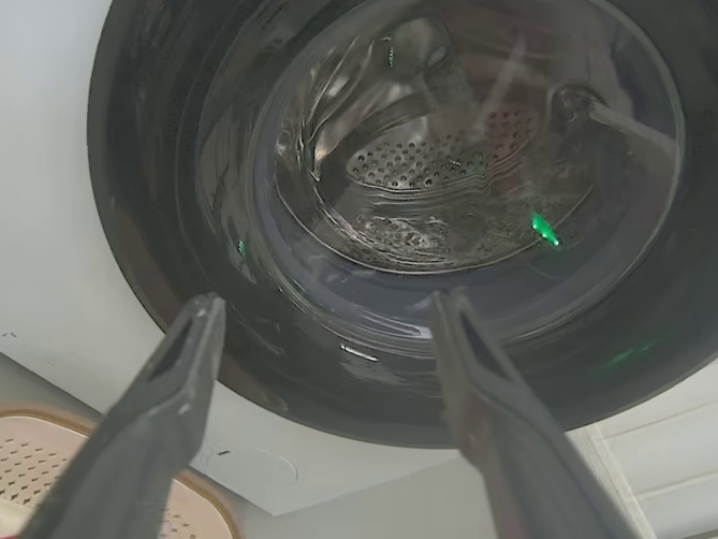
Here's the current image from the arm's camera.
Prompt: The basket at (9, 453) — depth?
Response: Depth: 0.436 m.

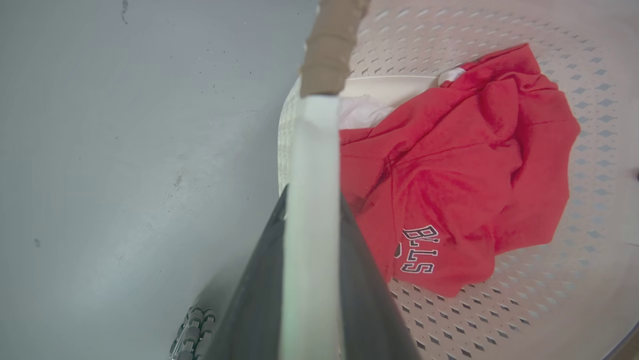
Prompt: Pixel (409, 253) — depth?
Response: Depth: 0.215 m.

